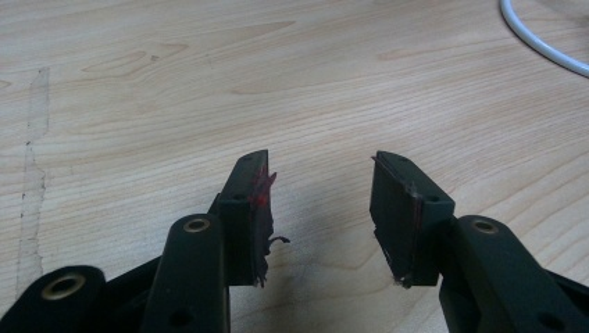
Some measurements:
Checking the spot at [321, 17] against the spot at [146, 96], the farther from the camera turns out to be the spot at [321, 17].
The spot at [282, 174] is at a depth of fourteen centimetres.
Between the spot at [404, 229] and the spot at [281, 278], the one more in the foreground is the spot at [404, 229].
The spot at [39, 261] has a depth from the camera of twelve centimetres.
